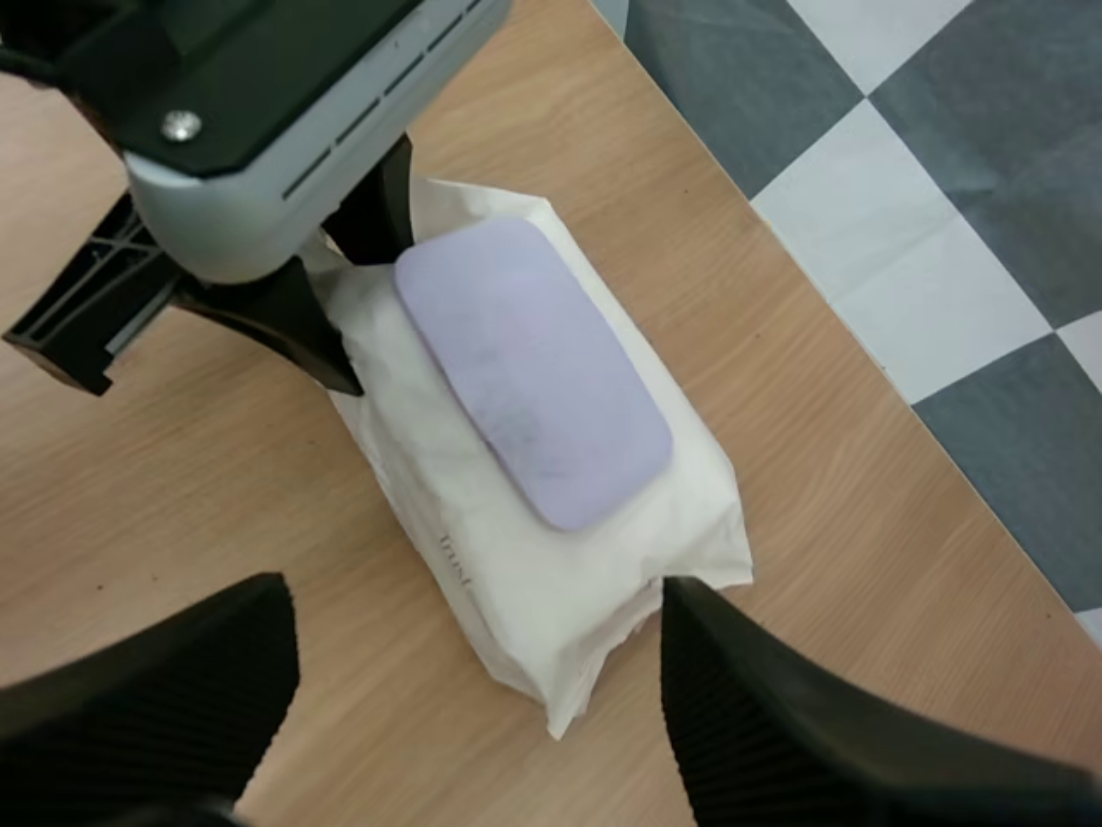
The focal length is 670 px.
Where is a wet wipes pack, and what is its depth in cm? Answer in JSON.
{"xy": [586, 571], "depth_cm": 22.3}
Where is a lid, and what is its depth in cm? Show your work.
Position in the image: (531, 369)
Edge pixels: (452, 233), (622, 504)
Size in the image = √((622 − 452)² + (504 − 233)²) = 320 px
Real size ≈ 11.1 cm
Depth = focal length × real size ÷ size in the image = 670 × 11.1 ÷ 320 = 23.2 cm
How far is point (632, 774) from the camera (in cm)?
27.5
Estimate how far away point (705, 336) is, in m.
0.357
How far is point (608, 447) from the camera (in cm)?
22.7
